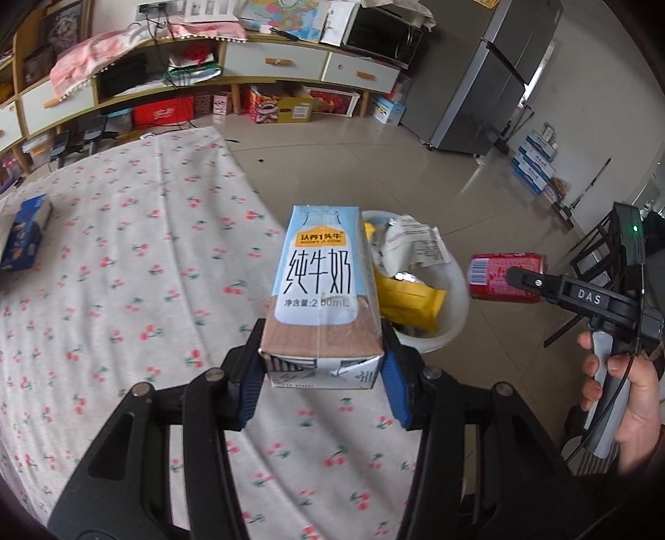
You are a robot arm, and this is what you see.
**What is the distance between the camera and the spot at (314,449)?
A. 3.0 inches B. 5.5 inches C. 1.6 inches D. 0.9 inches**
B

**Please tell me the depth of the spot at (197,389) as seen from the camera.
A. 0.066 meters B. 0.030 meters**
A

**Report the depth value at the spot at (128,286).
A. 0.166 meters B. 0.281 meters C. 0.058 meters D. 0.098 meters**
A

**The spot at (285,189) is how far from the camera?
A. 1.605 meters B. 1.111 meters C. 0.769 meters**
C

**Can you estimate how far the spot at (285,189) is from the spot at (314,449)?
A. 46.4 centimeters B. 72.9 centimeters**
B

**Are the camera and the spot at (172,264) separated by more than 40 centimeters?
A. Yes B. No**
B

